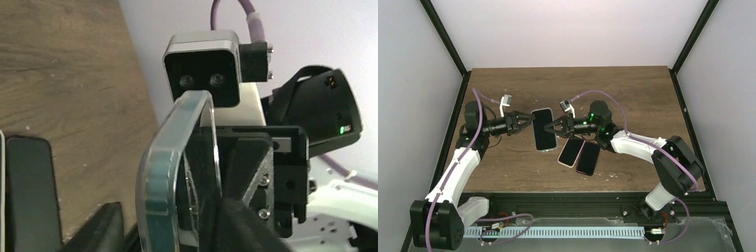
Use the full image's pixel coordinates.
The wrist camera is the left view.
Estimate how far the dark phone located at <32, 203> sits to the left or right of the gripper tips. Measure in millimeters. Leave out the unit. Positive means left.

159

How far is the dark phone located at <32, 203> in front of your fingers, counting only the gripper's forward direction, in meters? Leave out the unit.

0.212

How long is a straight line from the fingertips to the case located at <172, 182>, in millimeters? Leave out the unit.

17

